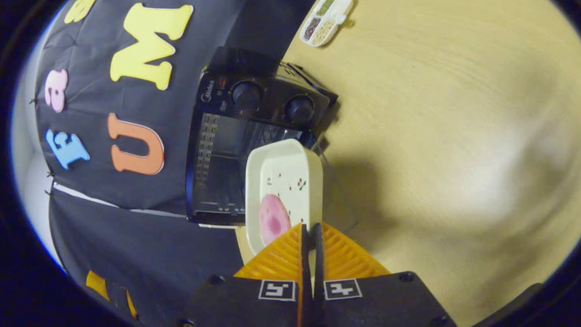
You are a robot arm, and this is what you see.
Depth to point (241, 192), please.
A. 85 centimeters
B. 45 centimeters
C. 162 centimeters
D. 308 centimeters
B. 45 centimeters
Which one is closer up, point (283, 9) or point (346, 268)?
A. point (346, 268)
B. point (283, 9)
A. point (346, 268)
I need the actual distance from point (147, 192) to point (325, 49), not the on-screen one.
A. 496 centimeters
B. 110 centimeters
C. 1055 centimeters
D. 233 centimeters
B. 110 centimeters
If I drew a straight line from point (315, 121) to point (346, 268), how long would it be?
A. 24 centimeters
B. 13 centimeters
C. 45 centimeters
A. 24 centimeters
